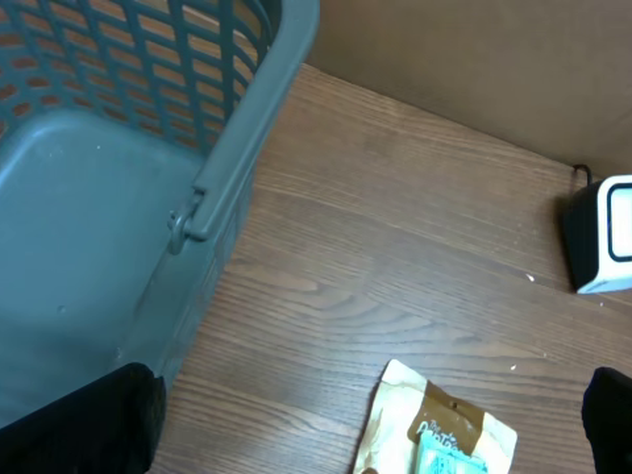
Operator: What's the fingertip-to-target distance if the target is the grey basket @ 73,198 (centimetres)? Roughly is fine.
Robot: The straight-line distance between the gripper tips and the grey basket @ 73,198 is 43 cm.
